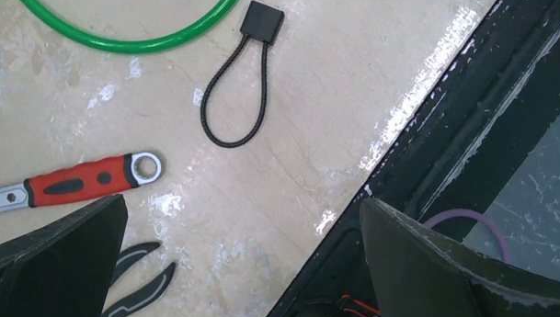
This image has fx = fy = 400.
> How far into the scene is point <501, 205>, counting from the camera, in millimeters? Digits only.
394
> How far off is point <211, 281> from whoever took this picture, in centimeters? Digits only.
39.9
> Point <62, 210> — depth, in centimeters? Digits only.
38.4
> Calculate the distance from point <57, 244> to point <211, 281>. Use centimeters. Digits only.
32.0
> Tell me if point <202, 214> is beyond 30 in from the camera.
no
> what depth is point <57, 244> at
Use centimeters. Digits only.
9.5
